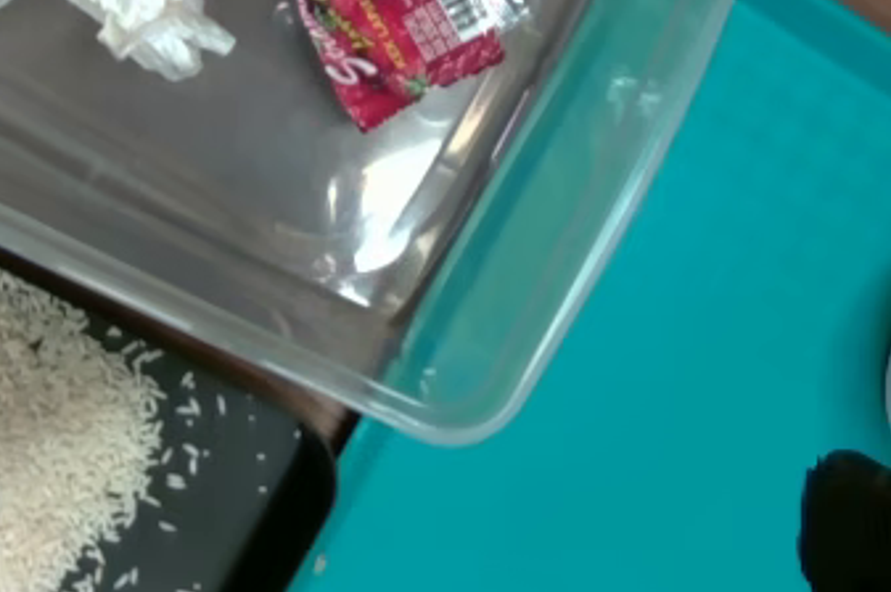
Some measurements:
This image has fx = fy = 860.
Projected onto the approach axis, the distance from the fingertips to the red snack wrapper at (408, 6) comes to 20.9 centimeters.
The lateral shift required before the jaws line up with the red snack wrapper at (408, 6) is 0.5 centimeters to the right.
